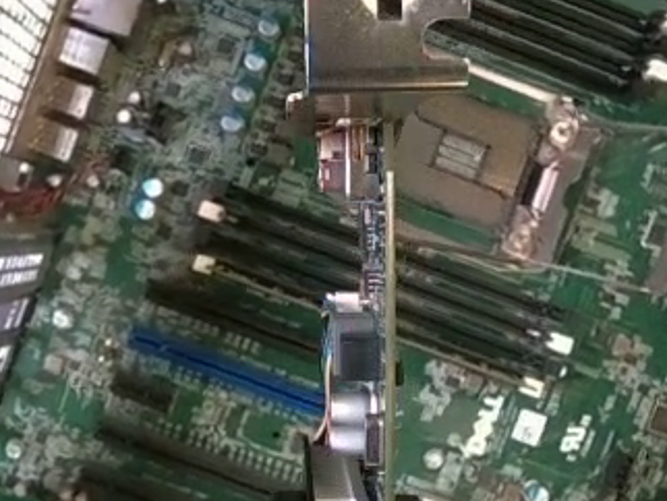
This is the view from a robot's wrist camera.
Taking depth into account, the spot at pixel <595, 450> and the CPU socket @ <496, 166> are 12.5 centimetres apart.
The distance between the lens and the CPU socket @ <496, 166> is 33.7 centimetres.
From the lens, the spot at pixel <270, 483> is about 33.5 centimetres away.
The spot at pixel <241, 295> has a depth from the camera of 33.4 centimetres.
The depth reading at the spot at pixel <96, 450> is 33.2 centimetres.
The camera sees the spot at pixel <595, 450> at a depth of 34.2 centimetres.
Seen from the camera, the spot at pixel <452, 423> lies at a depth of 34.0 centimetres.
